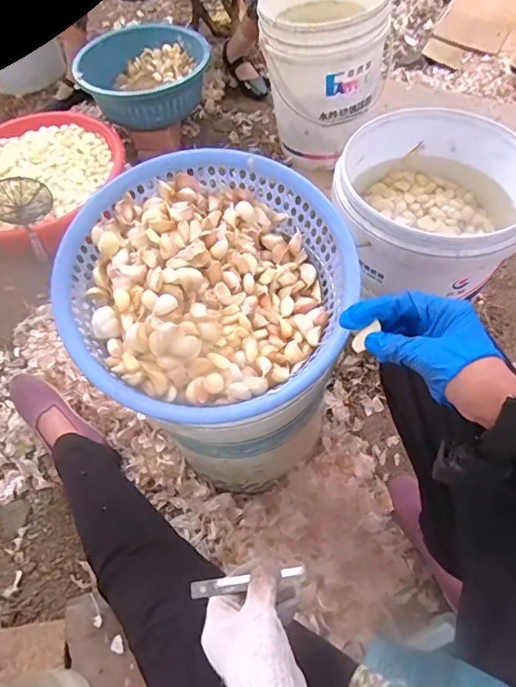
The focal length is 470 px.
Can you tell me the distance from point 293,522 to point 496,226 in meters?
0.628

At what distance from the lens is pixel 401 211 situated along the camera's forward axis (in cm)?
83.1

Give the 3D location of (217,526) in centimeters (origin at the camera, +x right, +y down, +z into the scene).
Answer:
(-6.8, 30.5, 77.8)

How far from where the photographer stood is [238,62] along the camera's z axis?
59.72 inches

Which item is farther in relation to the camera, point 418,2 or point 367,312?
point 418,2

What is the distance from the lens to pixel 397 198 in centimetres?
85.1

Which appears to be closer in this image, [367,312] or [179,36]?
[367,312]

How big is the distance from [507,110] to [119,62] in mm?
1097

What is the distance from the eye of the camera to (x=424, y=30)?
5.092 feet

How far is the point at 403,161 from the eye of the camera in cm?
86.0

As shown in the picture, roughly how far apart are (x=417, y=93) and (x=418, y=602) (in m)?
1.286

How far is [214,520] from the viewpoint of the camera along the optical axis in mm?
782

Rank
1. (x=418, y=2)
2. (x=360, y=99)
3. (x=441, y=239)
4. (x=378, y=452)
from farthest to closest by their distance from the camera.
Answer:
(x=418, y=2) → (x=360, y=99) → (x=378, y=452) → (x=441, y=239)

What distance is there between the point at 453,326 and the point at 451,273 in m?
0.389

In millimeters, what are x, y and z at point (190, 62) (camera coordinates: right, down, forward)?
(-190, -796, 1323)

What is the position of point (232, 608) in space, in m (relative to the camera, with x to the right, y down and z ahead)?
(-0.022, 0.233, 0.410)

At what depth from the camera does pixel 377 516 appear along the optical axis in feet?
2.411

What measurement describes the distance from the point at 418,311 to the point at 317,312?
0.665 feet

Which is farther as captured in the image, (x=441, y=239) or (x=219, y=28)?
(x=219, y=28)

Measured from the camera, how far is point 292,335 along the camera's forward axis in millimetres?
566

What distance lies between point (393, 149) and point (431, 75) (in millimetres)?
837

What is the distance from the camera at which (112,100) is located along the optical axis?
120.2cm

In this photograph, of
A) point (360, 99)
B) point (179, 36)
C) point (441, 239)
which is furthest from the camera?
point (179, 36)
